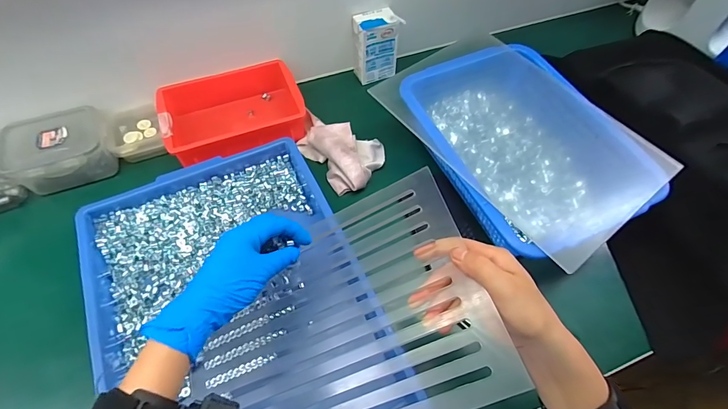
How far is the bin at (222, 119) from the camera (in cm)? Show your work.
Opposite edges: (160, 132), (303, 97)
True size ~ 22.8 cm
Size in pixels = sqrt((303 - 160)**2 + (132 - 97)**2) = 147 px
Focal length ~ 380 px
Distance = focal length * true size / size in pixels = 380 * 22.8 / 147 = 58.9 cm
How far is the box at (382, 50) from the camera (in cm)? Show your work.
Opposite edges: (377, 9), (377, 81)
True size ~ 11.9 cm
Size in pixels = 81 - 9 = 72 px
Distance = focal length * true size / size in pixels = 380 * 11.9 / 72 = 62.8 cm
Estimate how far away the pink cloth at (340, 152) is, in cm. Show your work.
Opposite edges: (307, 112), (385, 158)
True size ~ 13.5 cm
Size in pixels = sqrt((385 - 307)**2 + (158 - 112)**2) = 91 px
Distance = focal length * true size / size in pixels = 380 * 13.5 / 91 = 56.4 cm
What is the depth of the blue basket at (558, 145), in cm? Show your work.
Opposite edges: (409, 74), (615, 232)
True size ~ 35.9 cm
Size in pixels = sqrt((615 - 409)**2 + (232 - 74)**2) = 260 px
Distance = focal length * true size / size in pixels = 380 * 35.9 / 260 = 52.5 cm
